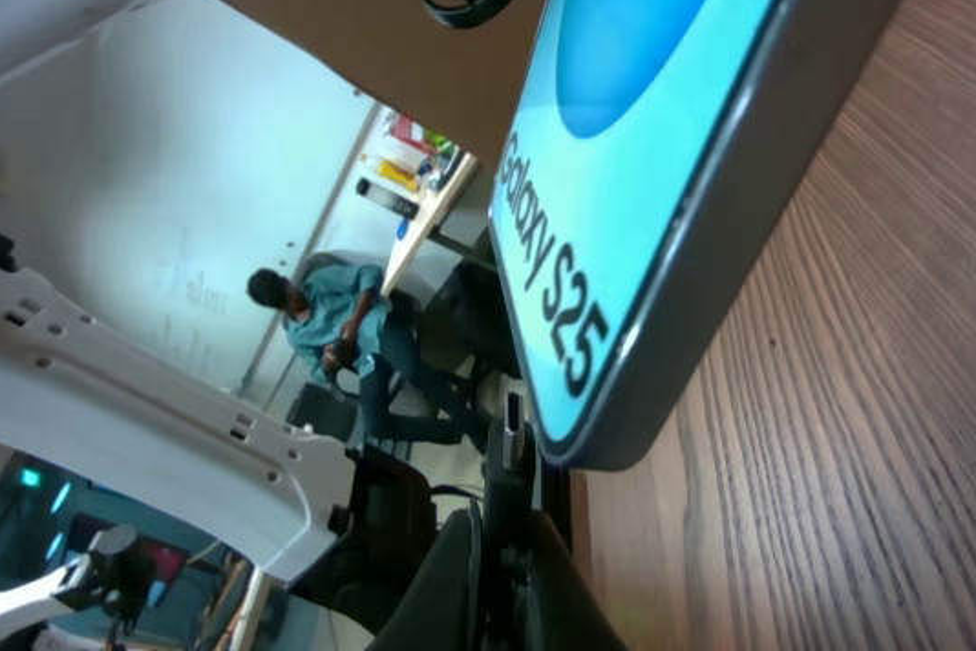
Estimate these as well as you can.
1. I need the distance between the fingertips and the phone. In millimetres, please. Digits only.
74
